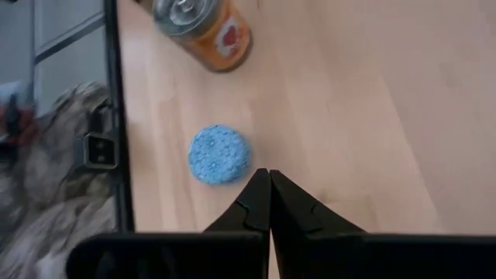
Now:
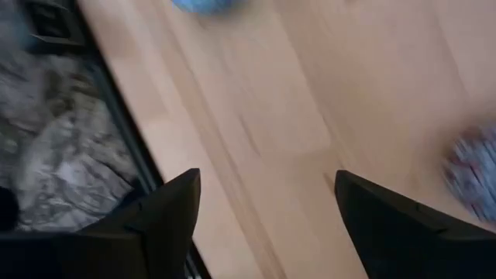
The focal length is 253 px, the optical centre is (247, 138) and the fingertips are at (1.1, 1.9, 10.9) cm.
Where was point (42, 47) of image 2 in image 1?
[86, 169]
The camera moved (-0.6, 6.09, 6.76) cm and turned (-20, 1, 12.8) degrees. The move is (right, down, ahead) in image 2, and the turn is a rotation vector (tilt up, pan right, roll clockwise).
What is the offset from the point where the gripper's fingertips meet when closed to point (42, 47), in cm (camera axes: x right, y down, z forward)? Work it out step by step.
Match in image 1: (86, 169)
Lens distortion: small
With the camera's turn undone = (86, 169) rotated by (20, -1, -12.8) degrees = (82, 116)
Disparity in y = 116 − 47 = 69 px
Pixels from centre = 116 − 138 = -22 px
Depth = (focal length × move down − pixels from centre × move ahead) ÷ disparity = (253 × 6.09 − (-22) × 6.76) ÷ 69 = (1540.77 − (-148.72)) ÷ 69 = 1689.49 ÷ 69 = 24.5 cm
Right of the camera ≈ -20.1 cm
Down from the camera ≈ -8.9 cm
From the fingertips = (right, down, depth) − fingertips = (-20.1, -8.9, 24.5) − (1.1, 1.9, 10.9) = (-21.2, -10.8, 13.6) cm
Would the fingertips close on that exact spot? no
